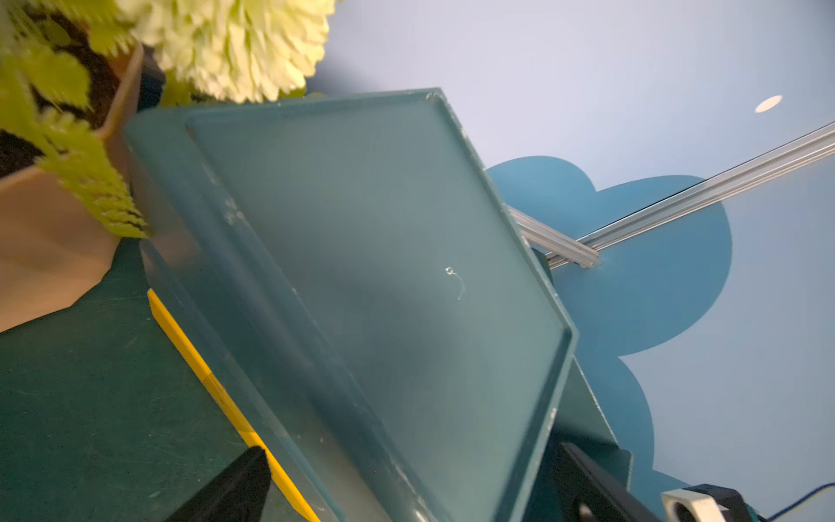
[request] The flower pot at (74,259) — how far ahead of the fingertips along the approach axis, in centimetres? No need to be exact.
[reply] 9 centimetres.
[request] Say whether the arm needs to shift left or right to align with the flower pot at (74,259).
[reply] Left.
